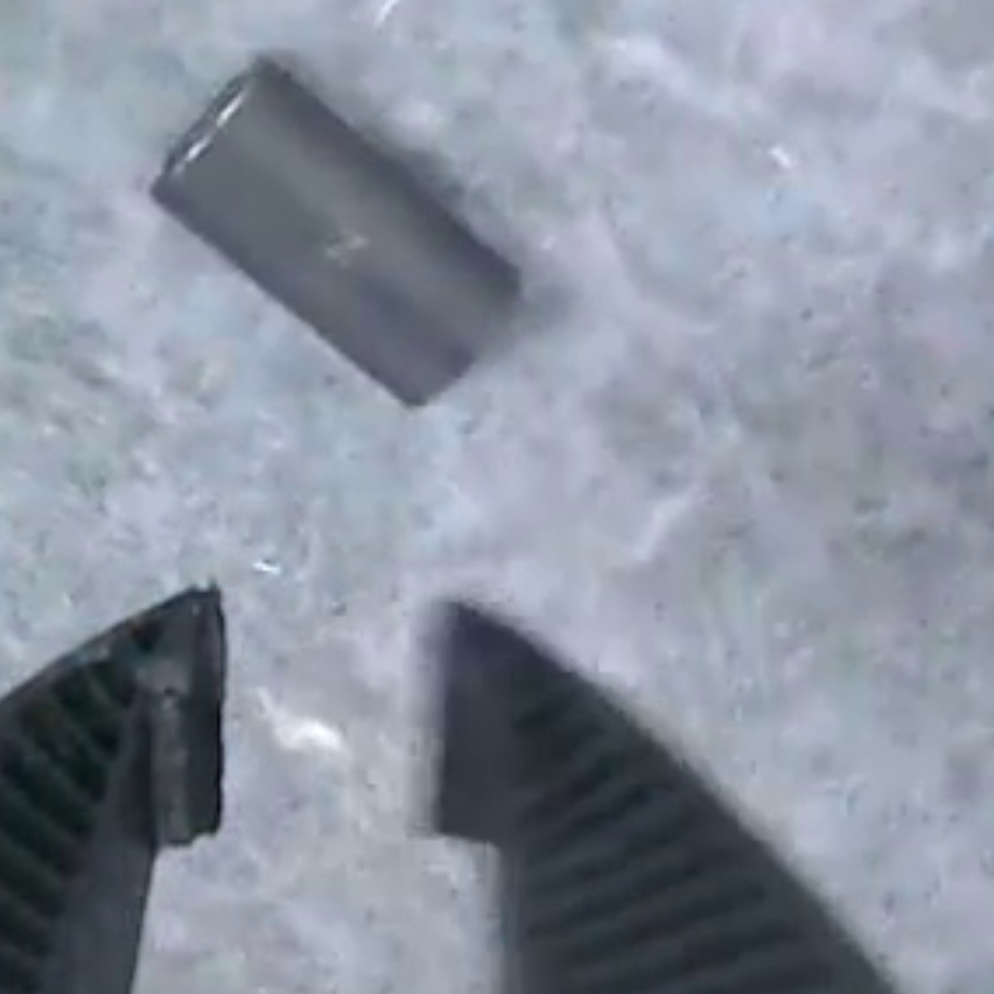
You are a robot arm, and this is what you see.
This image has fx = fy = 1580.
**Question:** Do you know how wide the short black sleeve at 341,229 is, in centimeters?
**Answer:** 2.2cm.

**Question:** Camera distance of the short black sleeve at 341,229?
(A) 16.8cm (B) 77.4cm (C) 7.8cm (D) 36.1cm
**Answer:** (A) 16.8cm

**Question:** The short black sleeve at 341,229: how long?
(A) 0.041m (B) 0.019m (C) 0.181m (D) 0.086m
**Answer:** (A) 0.041m

